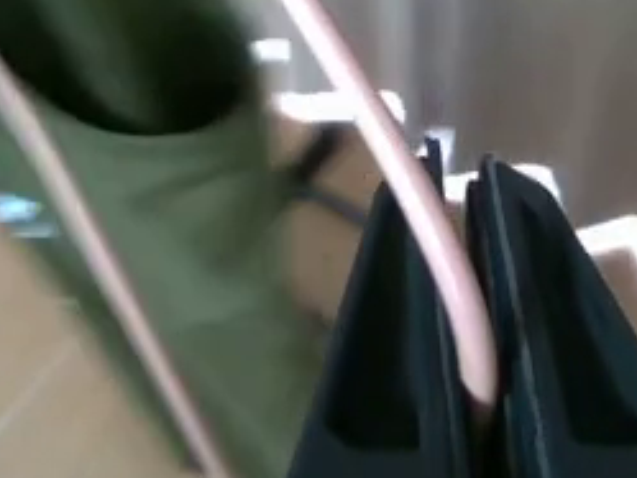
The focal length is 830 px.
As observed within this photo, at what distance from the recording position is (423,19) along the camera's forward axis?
0.947 metres

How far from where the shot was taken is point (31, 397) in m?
1.132

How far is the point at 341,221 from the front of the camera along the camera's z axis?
3.921ft

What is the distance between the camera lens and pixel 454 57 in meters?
0.973

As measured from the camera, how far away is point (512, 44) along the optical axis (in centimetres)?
89.9

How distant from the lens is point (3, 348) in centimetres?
117.0

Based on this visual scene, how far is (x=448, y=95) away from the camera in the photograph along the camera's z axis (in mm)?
1052
